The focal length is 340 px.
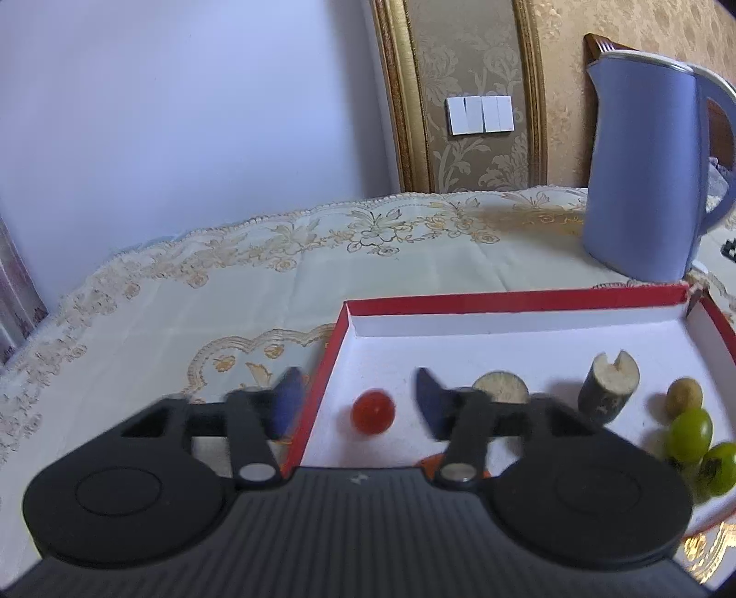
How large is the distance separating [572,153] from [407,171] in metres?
0.53

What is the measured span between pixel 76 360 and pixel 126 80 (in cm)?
70.7

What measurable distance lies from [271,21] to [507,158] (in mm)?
663

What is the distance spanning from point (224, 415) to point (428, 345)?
0.637ft

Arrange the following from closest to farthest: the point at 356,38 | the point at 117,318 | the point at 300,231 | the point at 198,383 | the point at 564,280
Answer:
the point at 198,383 < the point at 564,280 < the point at 117,318 < the point at 300,231 < the point at 356,38

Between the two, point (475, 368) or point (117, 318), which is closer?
point (475, 368)

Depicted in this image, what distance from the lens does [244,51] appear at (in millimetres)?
620

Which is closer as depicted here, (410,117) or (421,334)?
(421,334)

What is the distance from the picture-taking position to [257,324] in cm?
31.6

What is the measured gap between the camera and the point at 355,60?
67.4 centimetres

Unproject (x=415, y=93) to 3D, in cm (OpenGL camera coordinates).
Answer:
(11.9, 42.4, -63.9)

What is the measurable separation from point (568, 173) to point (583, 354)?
857 millimetres

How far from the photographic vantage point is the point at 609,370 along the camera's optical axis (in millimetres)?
159

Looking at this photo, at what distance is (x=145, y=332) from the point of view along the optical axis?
33.5cm

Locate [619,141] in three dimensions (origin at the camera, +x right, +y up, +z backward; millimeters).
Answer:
(253, 146, -237)

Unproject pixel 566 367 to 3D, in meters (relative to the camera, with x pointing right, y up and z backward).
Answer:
(0.147, -0.054, -0.207)

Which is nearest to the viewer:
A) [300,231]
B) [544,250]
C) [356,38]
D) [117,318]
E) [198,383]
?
[198,383]

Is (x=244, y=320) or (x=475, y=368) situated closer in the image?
(x=475, y=368)

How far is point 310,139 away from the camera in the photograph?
0.76 m

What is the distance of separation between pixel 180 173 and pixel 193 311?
1.858ft

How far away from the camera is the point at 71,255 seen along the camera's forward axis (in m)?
0.77

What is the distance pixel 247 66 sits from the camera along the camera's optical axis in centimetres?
64.1

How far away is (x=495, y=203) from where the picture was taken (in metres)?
0.47
